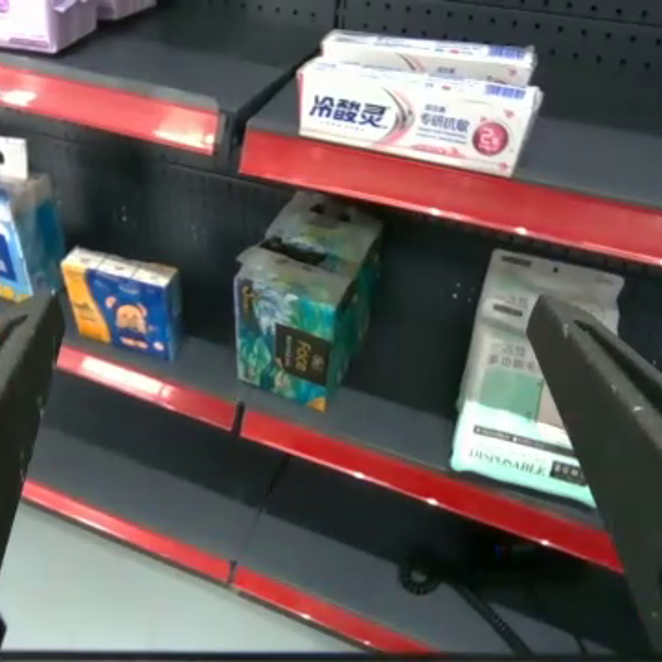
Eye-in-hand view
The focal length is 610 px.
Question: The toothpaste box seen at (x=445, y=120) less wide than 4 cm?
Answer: no

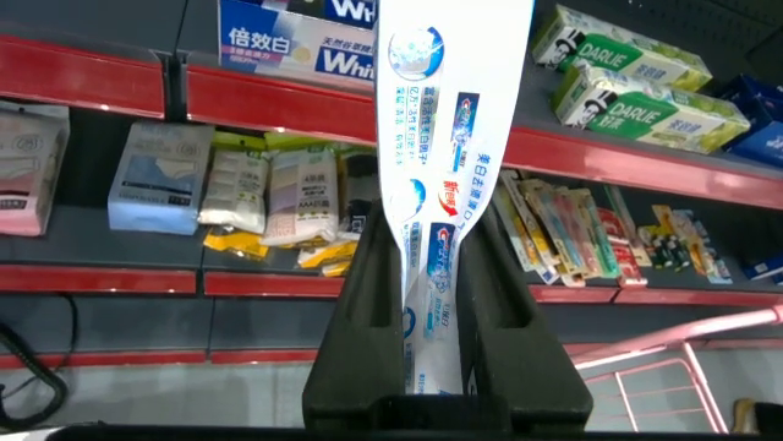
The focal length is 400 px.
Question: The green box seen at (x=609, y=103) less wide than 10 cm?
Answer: yes

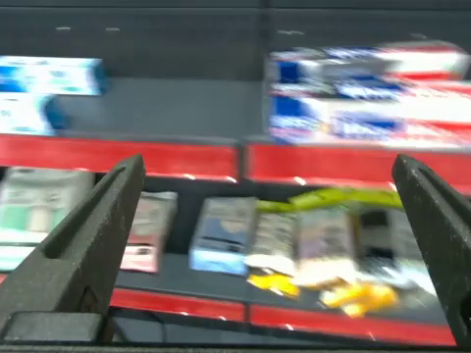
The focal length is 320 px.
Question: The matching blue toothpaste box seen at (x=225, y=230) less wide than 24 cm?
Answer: yes

